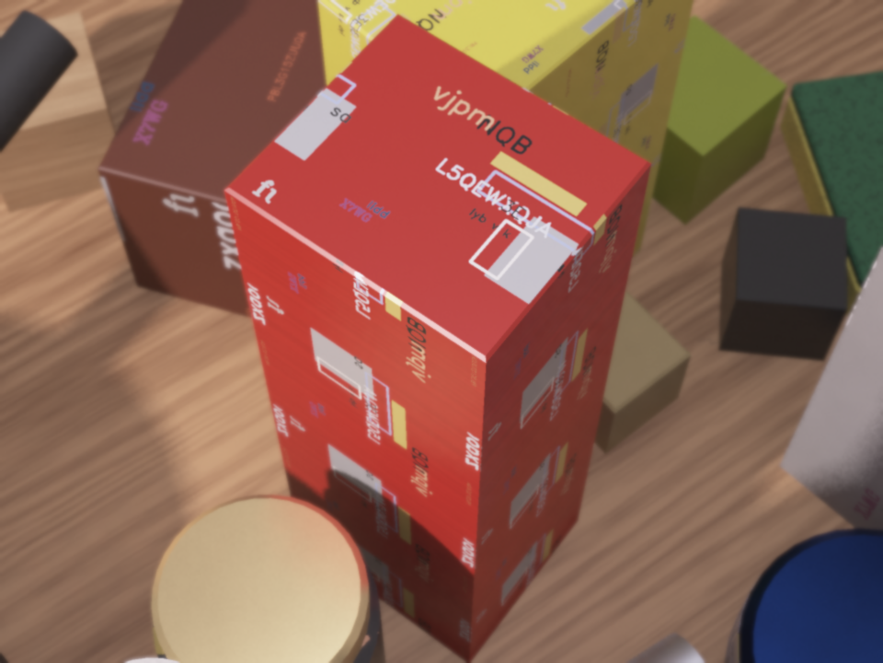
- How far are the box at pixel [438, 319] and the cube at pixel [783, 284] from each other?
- Approximately 24.0 cm
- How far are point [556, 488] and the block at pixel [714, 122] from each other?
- Approximately 16.5 cm
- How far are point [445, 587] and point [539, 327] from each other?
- Approximately 14.1 cm
